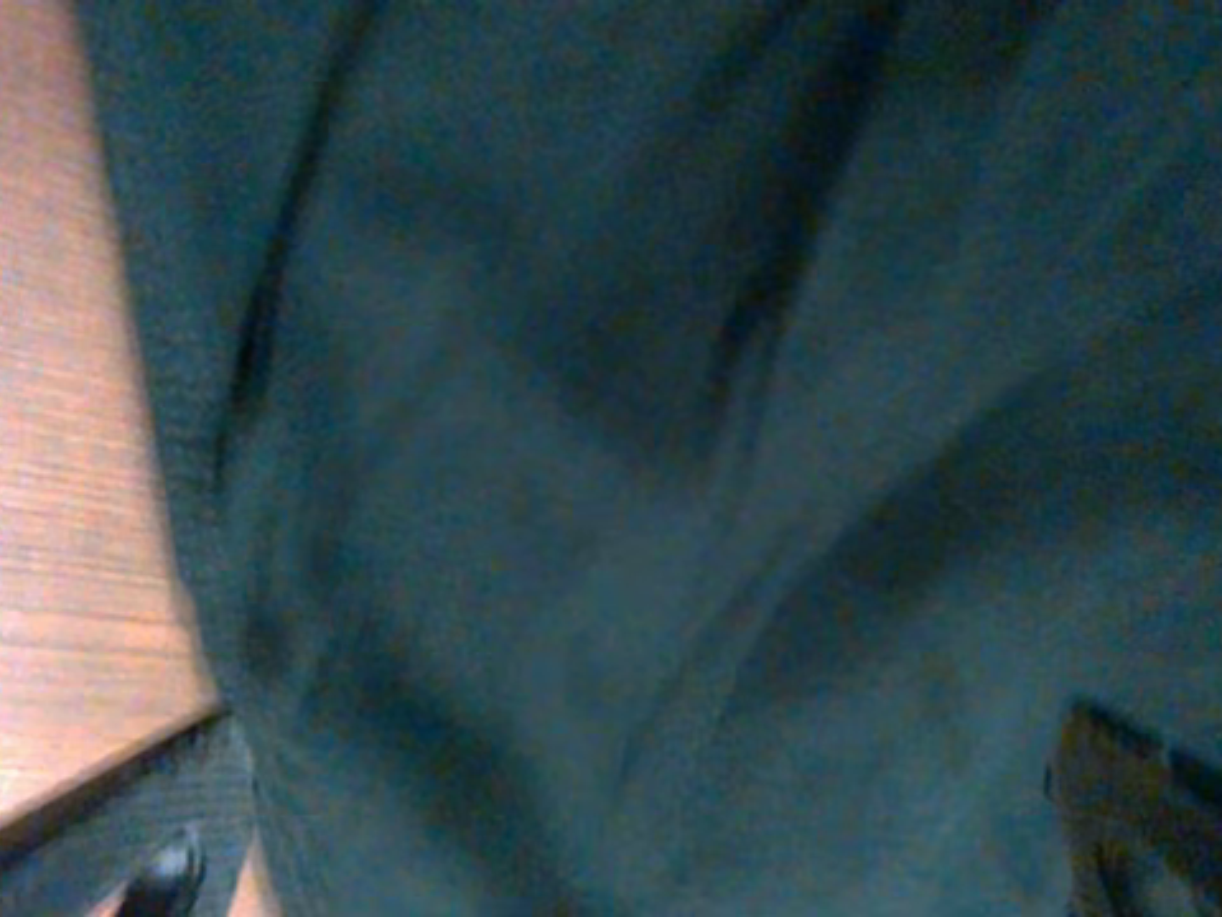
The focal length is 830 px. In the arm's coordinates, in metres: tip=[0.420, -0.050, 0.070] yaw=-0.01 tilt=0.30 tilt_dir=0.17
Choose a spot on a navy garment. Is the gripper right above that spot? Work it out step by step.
Navy garment: pixel (803, 373)
Where the gripper would land: (535, 471)
Offset right in the image: about 0.059 m
Offset up in the image: about 0.017 m
Image right, in the arm's axes = (cos(yaw), sin(yaw)) = (cos(-0.01), sin(-0.01)) = (1.000, -0.010)
Image up, in the arm's axes = (-sin(yaw), cos(yaw)) = (0.010, 1.000)
Move = offset right * image right + offset up * image up = 0.059 * (1.000, -0.010) + 0.017 * (0.010, 1.000) = (0.059, 0.016) m
Target = tip + move = (0.420, -0.050) + (0.059, 0.016) = (0.479, -0.034) m
Distance to move = sqrt(0.059^2 + 0.016^2) = 0.061 m
Lined up (within 0.02 m)? 0.061 >= 0.02, so no
